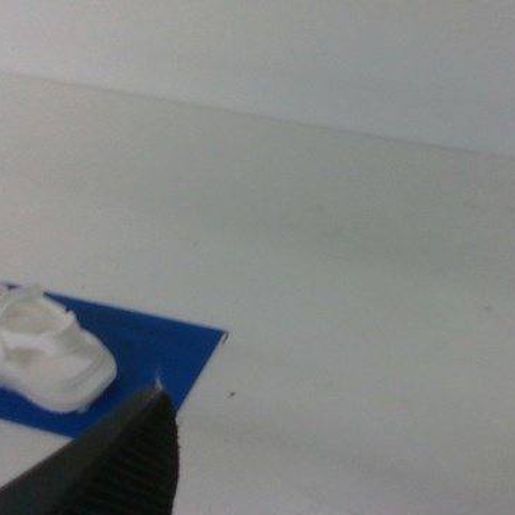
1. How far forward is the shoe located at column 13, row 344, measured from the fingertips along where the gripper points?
The shoe located at column 13, row 344: 8.3 inches.
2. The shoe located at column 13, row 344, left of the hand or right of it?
Left, that's it.
